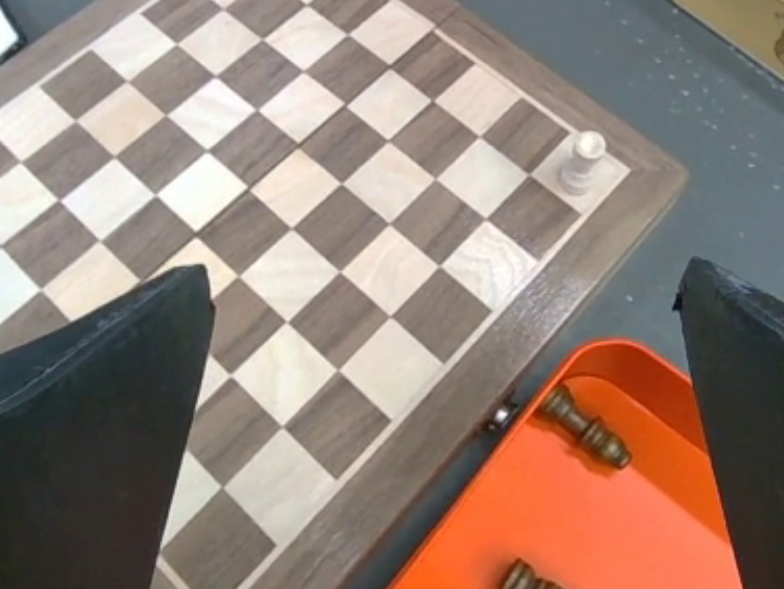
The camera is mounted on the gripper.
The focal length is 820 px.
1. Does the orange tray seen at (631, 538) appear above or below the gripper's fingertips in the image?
Below.
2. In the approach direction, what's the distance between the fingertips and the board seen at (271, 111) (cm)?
Approx. 19.1 centimeters.
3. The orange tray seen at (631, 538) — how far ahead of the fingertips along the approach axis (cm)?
Approx. 1.7 centimeters.
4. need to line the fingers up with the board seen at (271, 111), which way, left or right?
Left.
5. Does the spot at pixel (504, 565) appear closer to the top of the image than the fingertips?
No.
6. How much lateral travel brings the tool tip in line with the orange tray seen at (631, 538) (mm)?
75 millimeters to the right.
